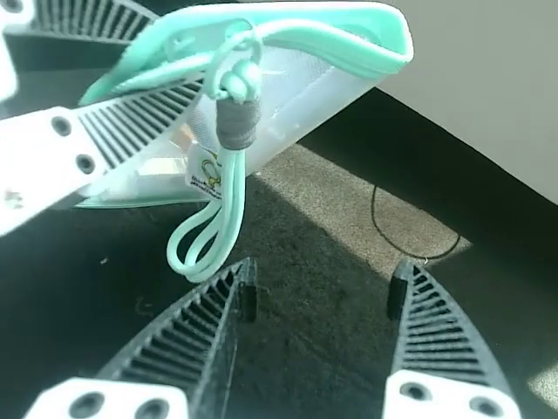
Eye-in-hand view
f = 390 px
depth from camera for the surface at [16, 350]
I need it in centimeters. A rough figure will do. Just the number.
30

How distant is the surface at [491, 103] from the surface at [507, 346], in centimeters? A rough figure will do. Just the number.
23

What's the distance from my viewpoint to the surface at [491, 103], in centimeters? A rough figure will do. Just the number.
40

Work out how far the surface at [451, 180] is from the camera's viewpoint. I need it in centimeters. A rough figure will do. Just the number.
45

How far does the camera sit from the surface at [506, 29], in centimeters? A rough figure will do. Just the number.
34

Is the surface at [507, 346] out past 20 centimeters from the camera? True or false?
True

